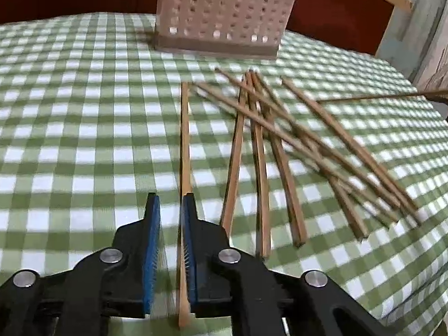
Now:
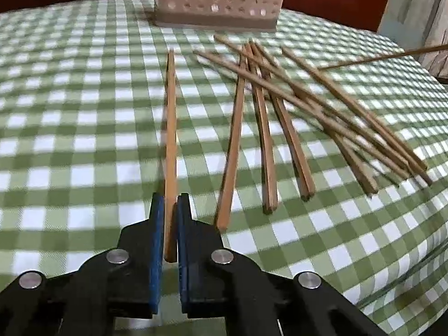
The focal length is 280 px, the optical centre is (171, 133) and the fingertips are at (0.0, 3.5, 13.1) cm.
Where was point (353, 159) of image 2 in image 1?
[346, 202]
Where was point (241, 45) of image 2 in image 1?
[242, 74]
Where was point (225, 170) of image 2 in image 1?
[222, 215]
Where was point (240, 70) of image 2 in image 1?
[240, 106]
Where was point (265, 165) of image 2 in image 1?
[260, 211]
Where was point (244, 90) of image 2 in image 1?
[243, 127]
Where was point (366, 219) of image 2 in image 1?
[354, 265]
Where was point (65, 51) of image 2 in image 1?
[63, 76]
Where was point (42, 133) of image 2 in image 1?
[41, 169]
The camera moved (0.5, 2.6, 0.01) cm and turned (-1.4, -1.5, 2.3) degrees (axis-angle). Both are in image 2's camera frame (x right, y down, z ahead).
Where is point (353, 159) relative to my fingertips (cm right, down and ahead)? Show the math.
Same point in image 1: (346, 202)
Lens distortion: too large to triangulate
Depth by eye ≈ 18.6 cm
Right of the camera ≈ 14.4 cm
Down from the camera ≈ 2.0 cm
From the fingertips = (right, down, depth) − fingertips = (14.4, 2.0, 18.6) − (0.0, 3.5, 13.1) = (14.4, -1.5, 5.5) cm
Would the fingertips close on that exact spot? no
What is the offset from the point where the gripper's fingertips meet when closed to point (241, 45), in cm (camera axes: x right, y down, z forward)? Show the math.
Same point in image 1: (242, 74)
Lens distortion: too large to triangulate
Depth by eye ≈ 33.6 cm
Right of the camera ≈ 9.0 cm
Down from the camera ≈ -11.3 cm
From the fingertips = (right, down, depth) − fingertips = (9.0, -11.3, 33.6) − (0.0, 3.5, 13.1) = (9.0, -14.8, 20.5) cm
Would the fingertips close on that exact spot? no
